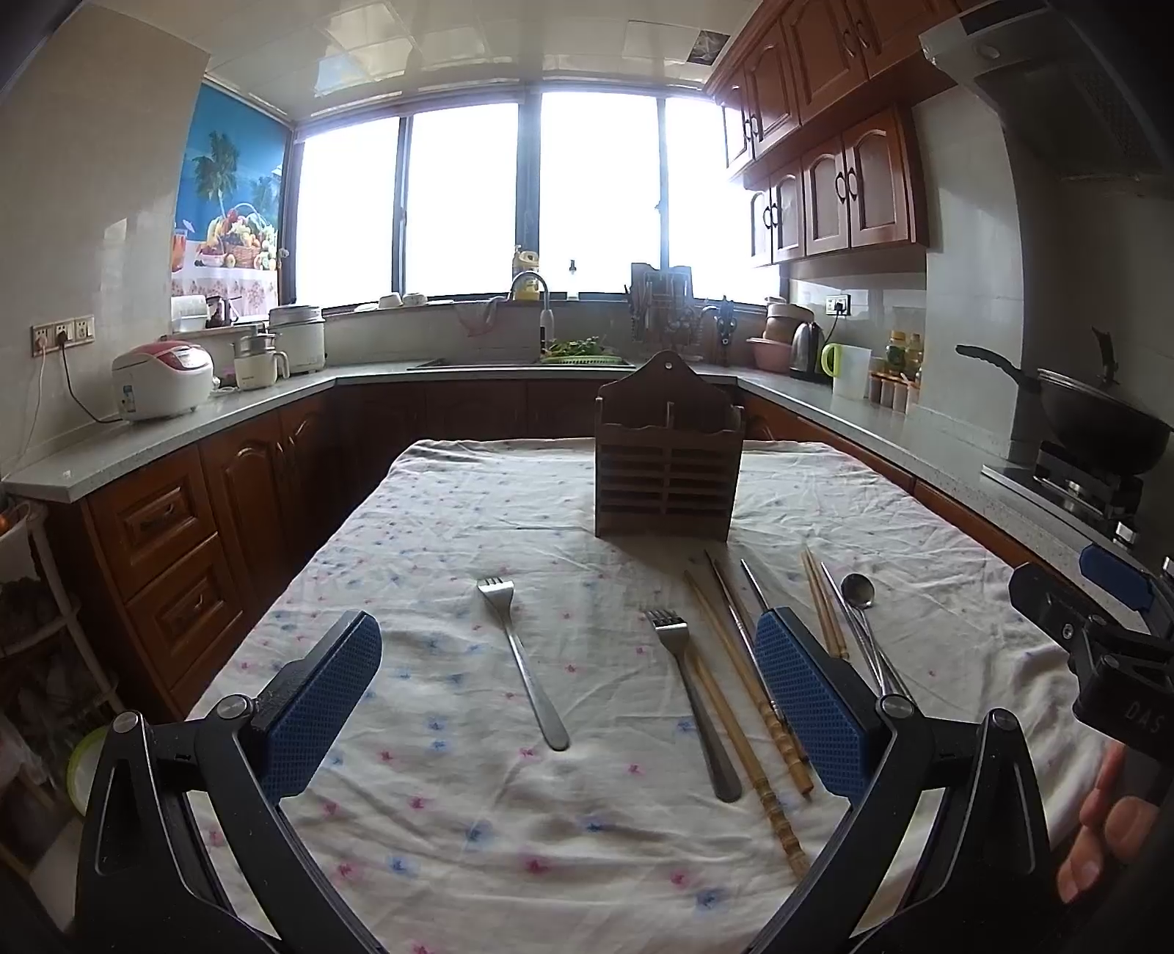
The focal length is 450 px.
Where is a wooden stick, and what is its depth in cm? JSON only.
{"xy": [784, 743], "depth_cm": 20.6}
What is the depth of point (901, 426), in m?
0.80
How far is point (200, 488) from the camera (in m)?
0.82
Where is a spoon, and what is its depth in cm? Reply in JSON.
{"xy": [858, 591], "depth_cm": 33.5}
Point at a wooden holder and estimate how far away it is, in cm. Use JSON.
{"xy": [670, 432], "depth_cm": 42.2}
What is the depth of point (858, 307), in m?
1.42
